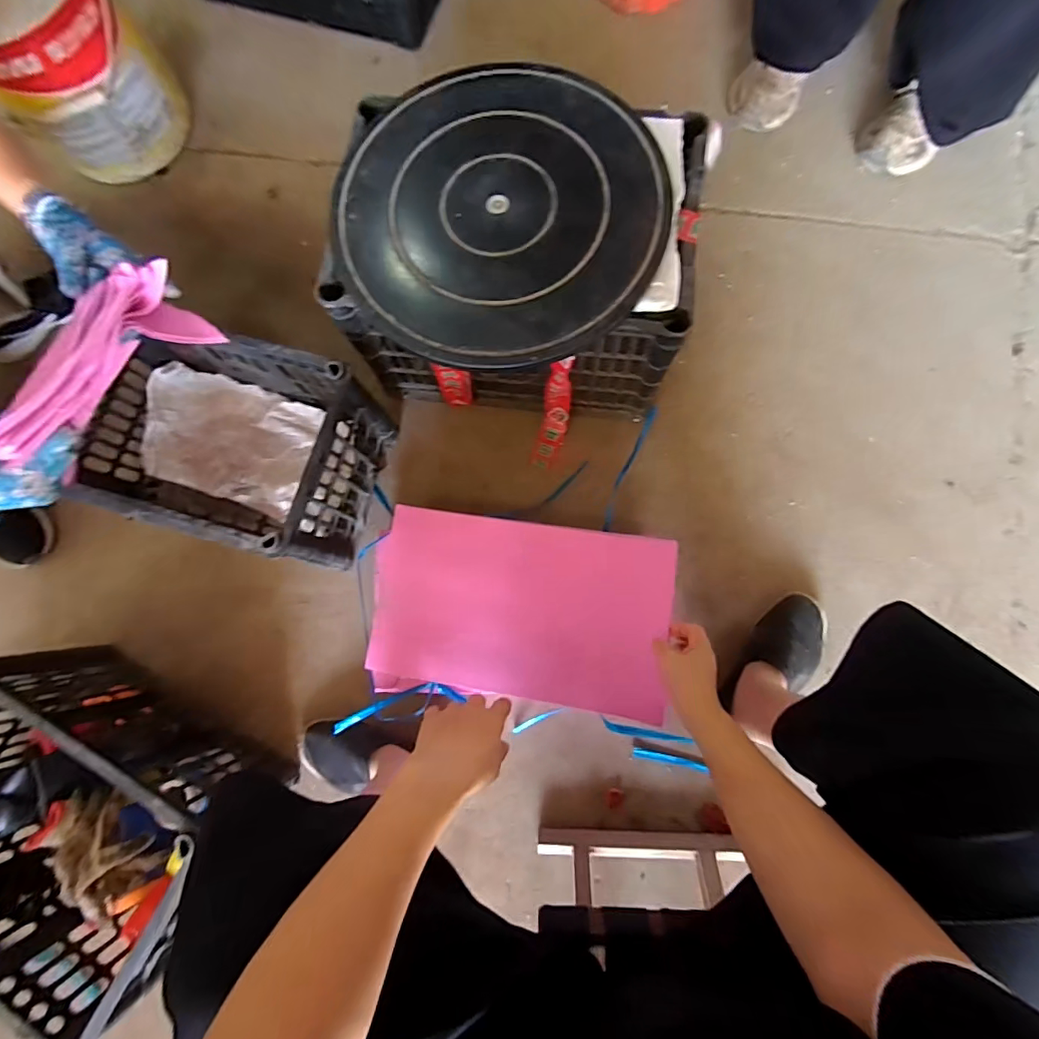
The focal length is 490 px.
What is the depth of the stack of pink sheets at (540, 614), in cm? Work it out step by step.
Endpoints: (374, 585), (671, 624)
Actual size: about 42.0 cm
Size in pixels = sqrt((671 - 374)^2 + (624 - 585)^2) = 300 px
Distance = focal length * actual size / size in pixels = 490 * 42.0 / 300 = 68.6 cm
